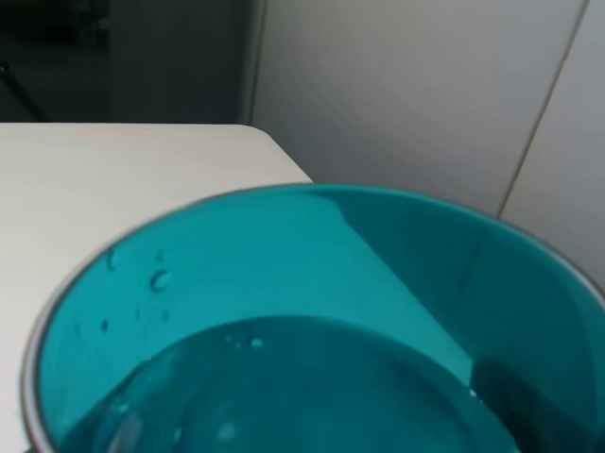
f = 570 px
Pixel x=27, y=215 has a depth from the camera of 37.5 centimetres.
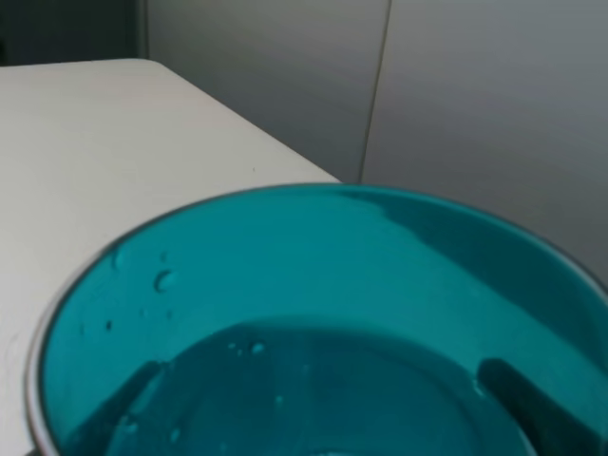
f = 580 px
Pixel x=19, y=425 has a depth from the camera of 22.3 centimetres.
